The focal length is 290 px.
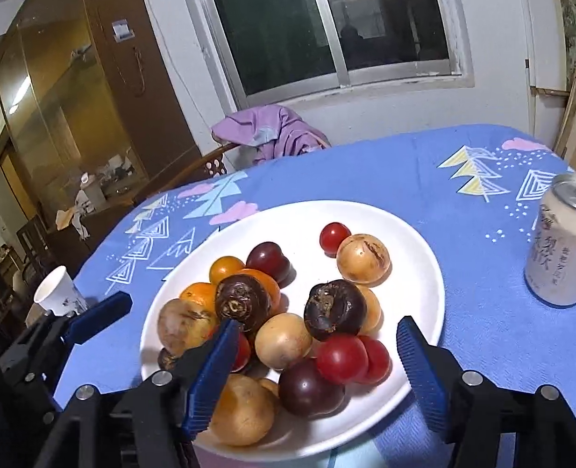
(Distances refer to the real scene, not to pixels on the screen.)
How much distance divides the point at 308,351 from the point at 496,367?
0.130 meters

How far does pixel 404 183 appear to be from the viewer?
0.346 m

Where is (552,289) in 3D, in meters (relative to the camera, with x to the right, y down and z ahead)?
(0.193, 0.039, 0.141)

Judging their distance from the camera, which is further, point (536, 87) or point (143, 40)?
point (143, 40)

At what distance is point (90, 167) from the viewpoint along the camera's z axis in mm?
1457

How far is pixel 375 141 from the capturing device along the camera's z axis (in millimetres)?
464

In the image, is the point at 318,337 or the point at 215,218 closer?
the point at 318,337

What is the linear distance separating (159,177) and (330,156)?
0.941 metres

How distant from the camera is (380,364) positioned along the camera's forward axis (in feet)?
0.490

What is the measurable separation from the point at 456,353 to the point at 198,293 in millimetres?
204

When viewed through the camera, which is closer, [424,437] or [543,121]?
[424,437]

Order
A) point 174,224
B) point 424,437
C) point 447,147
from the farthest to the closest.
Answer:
point 174,224 → point 447,147 → point 424,437

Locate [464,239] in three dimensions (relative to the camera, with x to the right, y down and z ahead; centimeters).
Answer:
(16.9, 0.4, 24.0)

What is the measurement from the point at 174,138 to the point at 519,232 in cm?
140.3

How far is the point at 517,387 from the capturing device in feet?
0.393

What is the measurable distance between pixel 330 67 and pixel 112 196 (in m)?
1.190

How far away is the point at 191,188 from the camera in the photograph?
1.933 ft

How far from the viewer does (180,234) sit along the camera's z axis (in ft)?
1.441

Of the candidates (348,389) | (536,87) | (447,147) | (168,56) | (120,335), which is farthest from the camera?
(168,56)

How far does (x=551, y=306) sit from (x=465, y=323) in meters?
0.080

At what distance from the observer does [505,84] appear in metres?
0.859

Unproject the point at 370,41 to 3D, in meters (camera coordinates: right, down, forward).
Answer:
(0.343, -0.880, 1.051)

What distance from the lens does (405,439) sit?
0.422 ft
